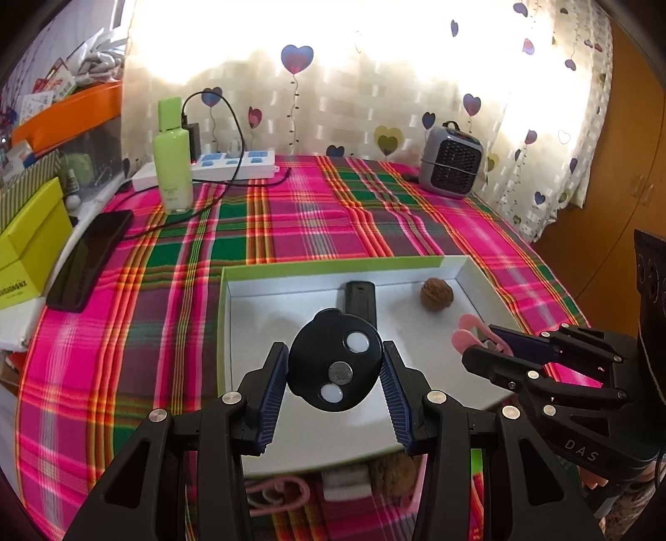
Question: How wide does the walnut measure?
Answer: 1.2 inches.

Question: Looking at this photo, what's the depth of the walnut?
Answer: 8.6 inches.

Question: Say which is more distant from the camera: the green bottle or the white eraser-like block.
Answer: The green bottle.

